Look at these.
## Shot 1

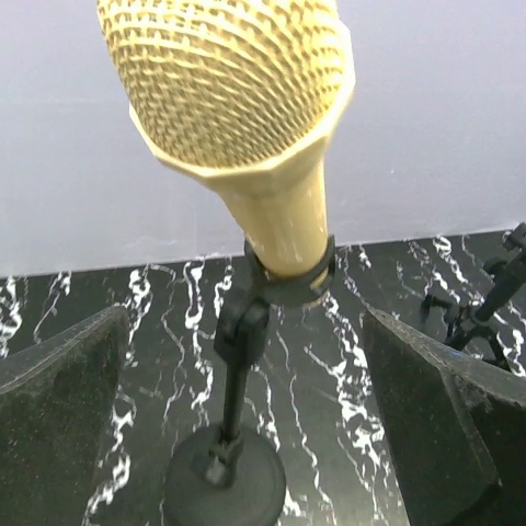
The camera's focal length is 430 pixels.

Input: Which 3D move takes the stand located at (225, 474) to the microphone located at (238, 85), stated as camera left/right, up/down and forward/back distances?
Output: right: 1.5 centimeters, up: 17.6 centimeters and back: 21.9 centimeters
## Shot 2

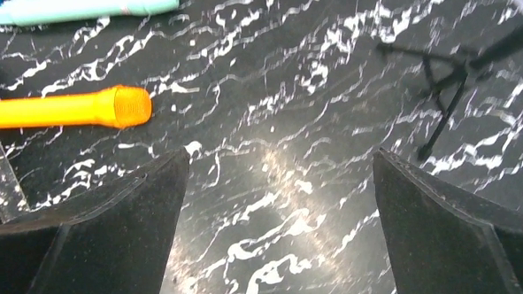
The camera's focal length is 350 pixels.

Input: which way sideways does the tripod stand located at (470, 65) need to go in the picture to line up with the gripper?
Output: left
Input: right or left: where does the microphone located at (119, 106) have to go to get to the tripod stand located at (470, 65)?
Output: right
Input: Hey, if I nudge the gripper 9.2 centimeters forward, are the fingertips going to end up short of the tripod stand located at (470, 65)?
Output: yes
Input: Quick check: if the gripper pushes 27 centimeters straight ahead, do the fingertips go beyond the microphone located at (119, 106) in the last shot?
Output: yes
